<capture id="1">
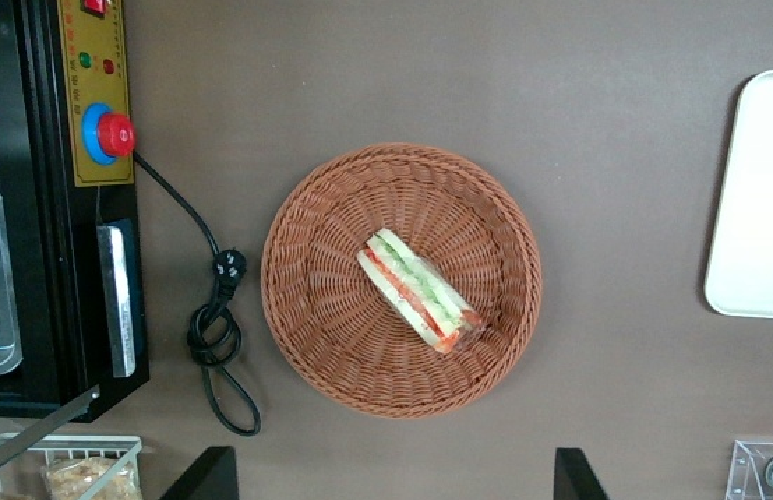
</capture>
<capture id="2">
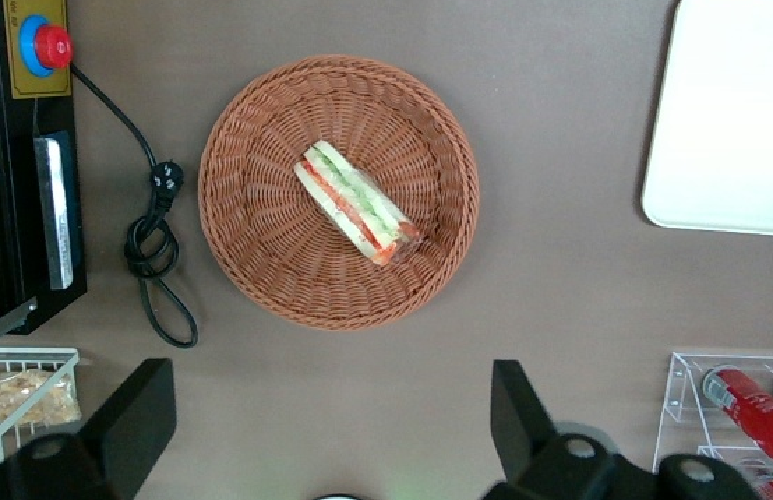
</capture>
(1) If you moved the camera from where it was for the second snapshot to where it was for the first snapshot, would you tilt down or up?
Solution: up
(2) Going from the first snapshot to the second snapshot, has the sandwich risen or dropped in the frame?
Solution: risen
